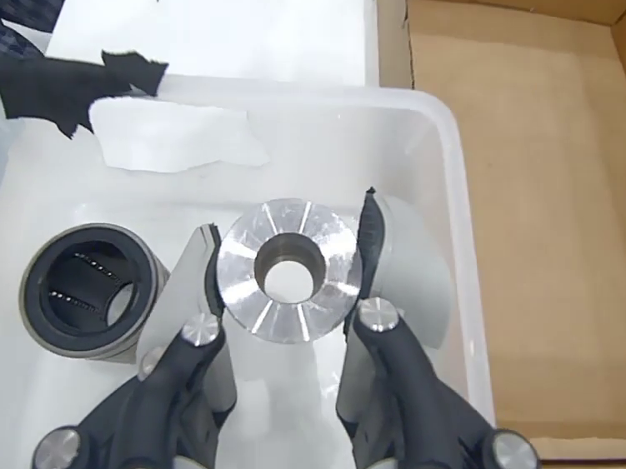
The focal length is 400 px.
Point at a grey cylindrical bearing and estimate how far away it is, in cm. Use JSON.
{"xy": [77, 294], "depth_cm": 17.5}
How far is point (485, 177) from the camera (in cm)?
25.7
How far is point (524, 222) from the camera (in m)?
0.248
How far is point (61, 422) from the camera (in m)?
0.194
